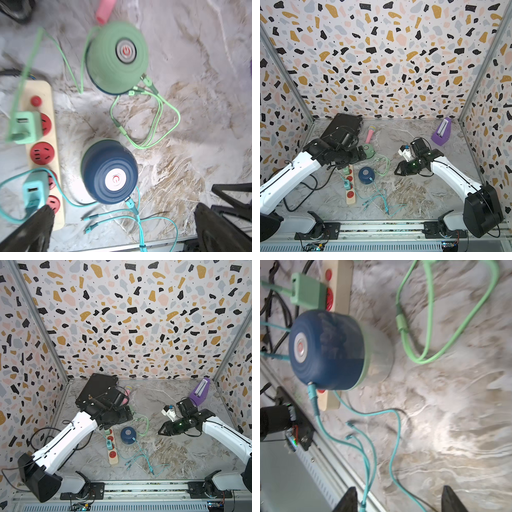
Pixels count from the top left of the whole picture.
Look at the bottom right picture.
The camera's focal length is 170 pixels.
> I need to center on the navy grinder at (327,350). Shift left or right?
Left.
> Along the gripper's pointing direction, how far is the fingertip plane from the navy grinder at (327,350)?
0.109 metres.
